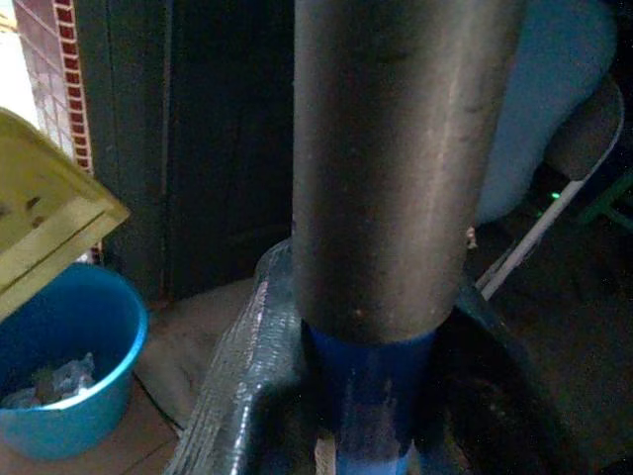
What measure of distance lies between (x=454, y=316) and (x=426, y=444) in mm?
23

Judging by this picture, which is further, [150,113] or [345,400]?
[150,113]

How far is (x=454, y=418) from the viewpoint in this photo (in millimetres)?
59

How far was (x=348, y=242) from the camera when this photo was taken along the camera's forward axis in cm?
5.3

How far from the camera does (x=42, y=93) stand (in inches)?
26.20

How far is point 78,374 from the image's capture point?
76.9cm

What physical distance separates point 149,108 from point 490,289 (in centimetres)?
67.6

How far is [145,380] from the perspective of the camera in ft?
2.808

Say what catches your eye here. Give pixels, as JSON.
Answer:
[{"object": "broom handle", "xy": [396, 169]}]

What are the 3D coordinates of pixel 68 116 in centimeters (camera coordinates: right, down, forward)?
(-37.3, -17.5, 60.3)

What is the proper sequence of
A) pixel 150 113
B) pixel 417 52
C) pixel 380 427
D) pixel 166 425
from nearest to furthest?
pixel 417 52, pixel 380 427, pixel 150 113, pixel 166 425

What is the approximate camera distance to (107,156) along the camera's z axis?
0.665 meters

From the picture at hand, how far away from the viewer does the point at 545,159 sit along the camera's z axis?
76.9 cm

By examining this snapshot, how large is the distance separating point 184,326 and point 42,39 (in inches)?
25.10

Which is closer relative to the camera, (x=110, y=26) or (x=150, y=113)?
(x=110, y=26)

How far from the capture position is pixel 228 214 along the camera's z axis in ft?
2.995

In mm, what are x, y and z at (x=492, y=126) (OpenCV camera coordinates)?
(25, -15, 57)
